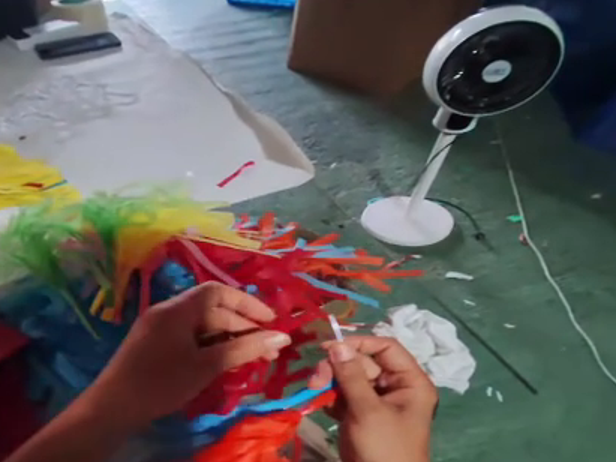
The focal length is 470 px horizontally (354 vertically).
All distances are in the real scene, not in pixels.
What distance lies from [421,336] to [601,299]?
4.686 feet

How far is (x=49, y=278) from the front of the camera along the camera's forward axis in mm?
373

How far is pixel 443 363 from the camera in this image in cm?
41.2

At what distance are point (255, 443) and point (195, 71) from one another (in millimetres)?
819

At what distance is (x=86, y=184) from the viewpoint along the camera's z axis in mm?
587

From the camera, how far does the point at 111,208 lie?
0.405 metres

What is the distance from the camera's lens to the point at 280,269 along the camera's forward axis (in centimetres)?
41.5

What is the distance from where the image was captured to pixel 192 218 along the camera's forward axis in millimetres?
447

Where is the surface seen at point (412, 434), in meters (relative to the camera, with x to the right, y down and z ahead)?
(0.068, 0.175, 0.302)

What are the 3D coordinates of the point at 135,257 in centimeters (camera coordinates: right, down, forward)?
(-15.4, 2.8, 40.2)

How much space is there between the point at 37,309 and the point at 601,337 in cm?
158.4

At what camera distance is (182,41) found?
278.2 cm

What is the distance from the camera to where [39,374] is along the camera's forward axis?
0.338 m

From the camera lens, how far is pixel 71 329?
14.29 inches

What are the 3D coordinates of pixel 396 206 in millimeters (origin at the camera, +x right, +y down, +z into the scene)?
(285, -95, 1803)
